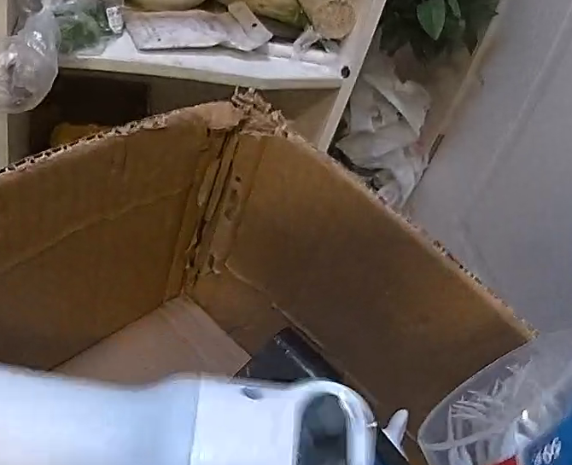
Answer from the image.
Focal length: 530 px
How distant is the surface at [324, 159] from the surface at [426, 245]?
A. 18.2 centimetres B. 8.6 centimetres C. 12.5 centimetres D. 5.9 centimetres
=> D
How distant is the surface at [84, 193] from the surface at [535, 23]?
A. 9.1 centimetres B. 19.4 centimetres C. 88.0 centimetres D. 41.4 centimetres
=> C
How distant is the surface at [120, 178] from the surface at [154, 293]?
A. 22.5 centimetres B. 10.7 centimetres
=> B
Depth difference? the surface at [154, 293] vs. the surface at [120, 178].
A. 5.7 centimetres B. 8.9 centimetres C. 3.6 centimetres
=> B
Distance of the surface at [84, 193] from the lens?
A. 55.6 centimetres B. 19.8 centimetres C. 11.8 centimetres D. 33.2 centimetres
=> B
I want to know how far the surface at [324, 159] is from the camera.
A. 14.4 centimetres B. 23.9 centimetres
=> B
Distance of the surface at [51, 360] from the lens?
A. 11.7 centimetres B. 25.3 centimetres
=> B
